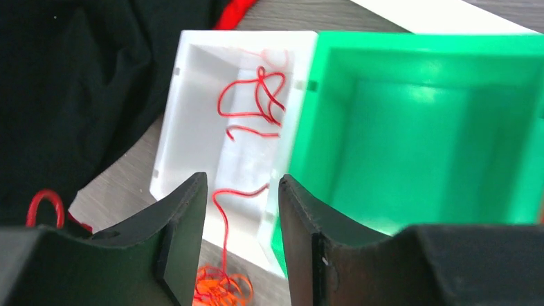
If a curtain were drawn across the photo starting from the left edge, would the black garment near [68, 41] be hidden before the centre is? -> yes
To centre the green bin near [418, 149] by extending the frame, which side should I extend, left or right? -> right
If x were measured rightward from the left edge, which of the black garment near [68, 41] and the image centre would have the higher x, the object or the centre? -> the centre
